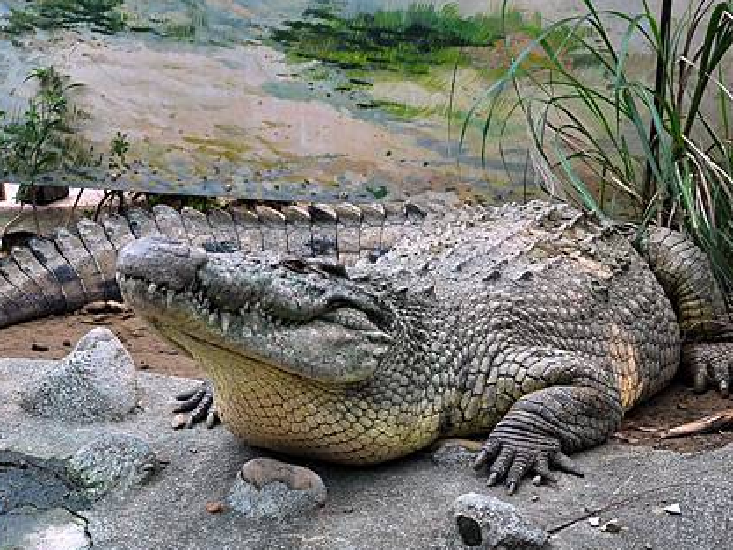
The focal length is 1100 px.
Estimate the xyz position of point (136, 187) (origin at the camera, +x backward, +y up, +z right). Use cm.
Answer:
(-638, 51, -134)

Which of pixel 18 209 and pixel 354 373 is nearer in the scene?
pixel 354 373

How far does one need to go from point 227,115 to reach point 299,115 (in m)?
0.42

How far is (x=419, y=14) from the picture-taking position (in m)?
6.14

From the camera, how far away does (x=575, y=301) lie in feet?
10.7

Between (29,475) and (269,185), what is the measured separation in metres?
3.73

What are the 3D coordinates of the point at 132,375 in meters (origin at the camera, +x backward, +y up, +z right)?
(-3.17, -0.29, -0.68)

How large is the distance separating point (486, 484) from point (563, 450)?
0.30 metres

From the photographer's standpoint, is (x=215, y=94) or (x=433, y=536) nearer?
(x=433, y=536)

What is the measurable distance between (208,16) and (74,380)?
3668 millimetres

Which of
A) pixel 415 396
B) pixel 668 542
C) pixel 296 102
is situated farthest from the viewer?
pixel 296 102

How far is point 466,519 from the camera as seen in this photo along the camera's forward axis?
2.26m

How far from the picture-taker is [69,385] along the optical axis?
3027 mm

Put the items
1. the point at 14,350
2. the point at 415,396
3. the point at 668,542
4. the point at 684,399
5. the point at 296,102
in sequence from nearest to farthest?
the point at 668,542 < the point at 415,396 < the point at 684,399 < the point at 14,350 < the point at 296,102

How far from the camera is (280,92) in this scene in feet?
20.4

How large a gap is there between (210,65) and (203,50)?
101 mm

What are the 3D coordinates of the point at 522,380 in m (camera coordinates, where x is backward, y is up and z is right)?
(-2.89, -0.27, 0.40)

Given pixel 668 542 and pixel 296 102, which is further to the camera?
pixel 296 102

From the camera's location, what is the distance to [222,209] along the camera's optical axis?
5.18 metres

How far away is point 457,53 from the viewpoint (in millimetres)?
6113

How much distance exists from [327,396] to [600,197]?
2249 millimetres

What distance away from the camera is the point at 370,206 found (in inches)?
204

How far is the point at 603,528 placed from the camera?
232cm
